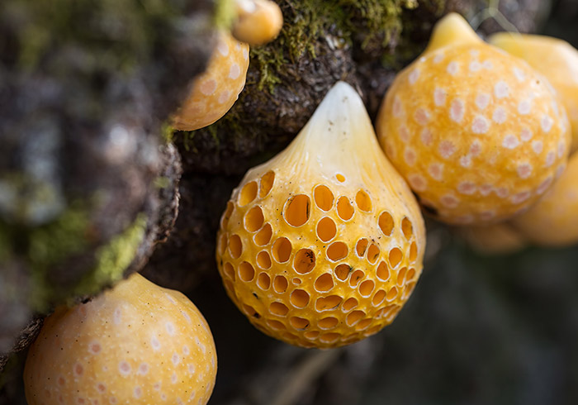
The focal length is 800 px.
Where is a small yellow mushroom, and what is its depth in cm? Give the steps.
Location: (323, 234)
Edge pixels: (300, 345), (352, 90)
Apparent size = √((352 - 300)² + (345 - 90)²) = 260 px
Real size ≈ 3.5 cm
Distance = focal length · real size / apparent size = 800 · 3.5 / 260 = 10.8 cm
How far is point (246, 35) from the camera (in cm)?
8.1
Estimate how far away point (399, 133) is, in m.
0.115
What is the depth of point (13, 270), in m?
0.076
